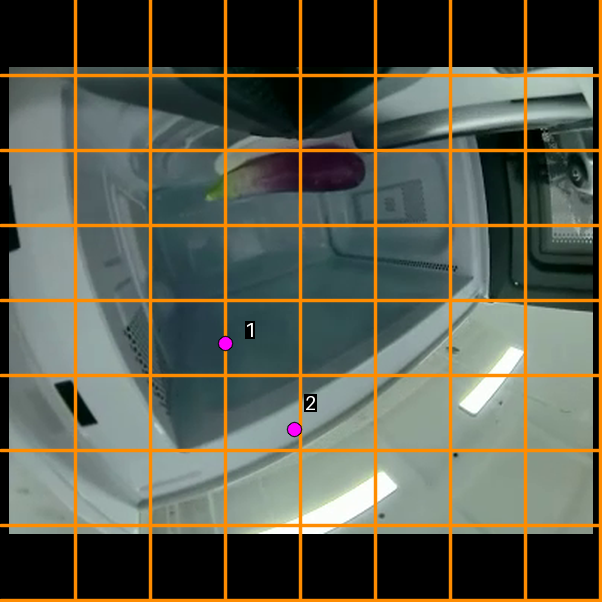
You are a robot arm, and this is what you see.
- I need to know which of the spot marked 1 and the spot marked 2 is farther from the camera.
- The spot marked 1, it's more distant.
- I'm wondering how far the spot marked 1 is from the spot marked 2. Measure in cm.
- I get 10.3 centimeters.
